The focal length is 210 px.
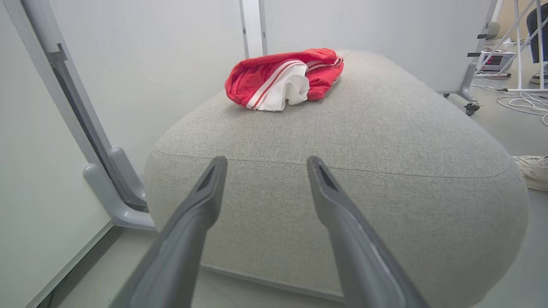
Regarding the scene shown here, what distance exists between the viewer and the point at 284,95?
332 millimetres

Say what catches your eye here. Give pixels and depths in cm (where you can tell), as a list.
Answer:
- grey partition leg [115, 192]: 55.5 cm
- pale shoe [533, 170]

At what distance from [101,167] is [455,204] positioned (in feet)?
2.30

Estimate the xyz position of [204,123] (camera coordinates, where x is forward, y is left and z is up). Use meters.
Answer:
(0.354, 0.117, 0.040)

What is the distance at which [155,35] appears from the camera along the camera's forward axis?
25.92 inches

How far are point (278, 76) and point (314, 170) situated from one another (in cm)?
28.9

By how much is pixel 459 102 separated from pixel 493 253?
1337mm

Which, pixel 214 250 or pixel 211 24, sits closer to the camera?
pixel 214 250

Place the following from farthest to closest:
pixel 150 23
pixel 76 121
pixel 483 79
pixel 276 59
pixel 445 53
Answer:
pixel 483 79, pixel 445 53, pixel 150 23, pixel 76 121, pixel 276 59

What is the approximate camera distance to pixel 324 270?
0.29m

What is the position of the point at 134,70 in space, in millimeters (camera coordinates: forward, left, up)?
(594, 402, 222)

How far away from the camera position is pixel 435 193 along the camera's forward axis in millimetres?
219

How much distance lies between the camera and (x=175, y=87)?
0.77m

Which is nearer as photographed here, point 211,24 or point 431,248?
point 431,248

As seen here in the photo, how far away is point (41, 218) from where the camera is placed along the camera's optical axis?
1.291 feet

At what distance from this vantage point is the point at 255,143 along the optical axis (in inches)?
11.47

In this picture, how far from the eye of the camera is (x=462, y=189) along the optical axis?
8.46 inches

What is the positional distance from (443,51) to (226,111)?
1419mm
